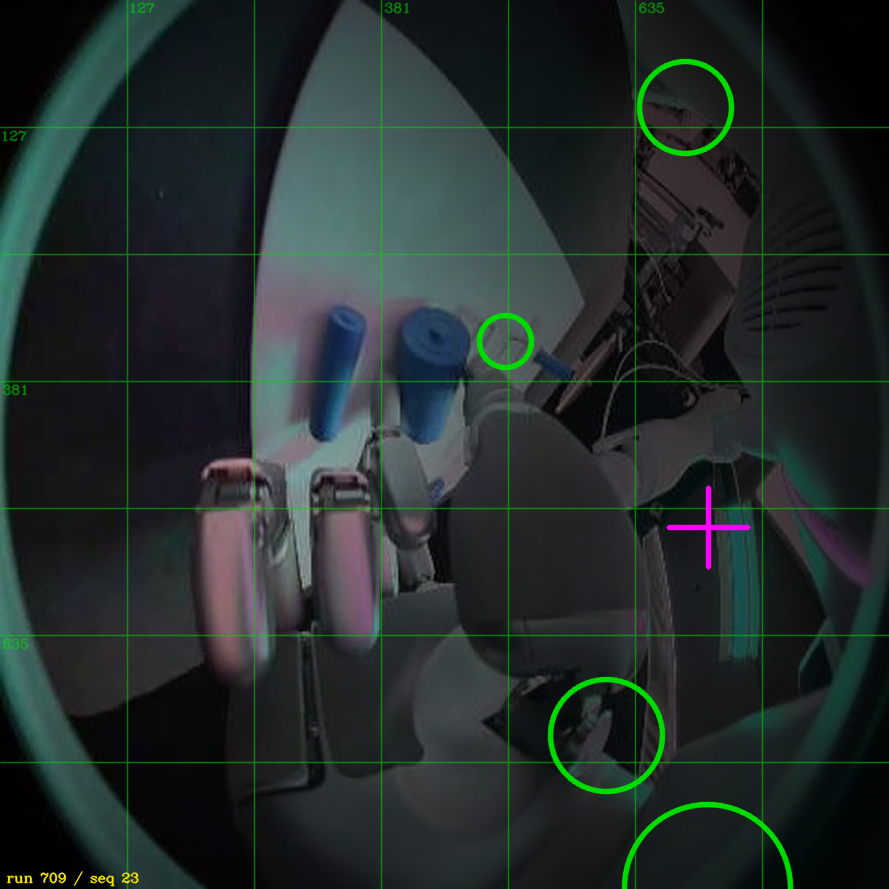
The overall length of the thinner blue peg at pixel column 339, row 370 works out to 0.049 m.
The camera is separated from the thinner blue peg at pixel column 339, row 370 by 0.087 m.
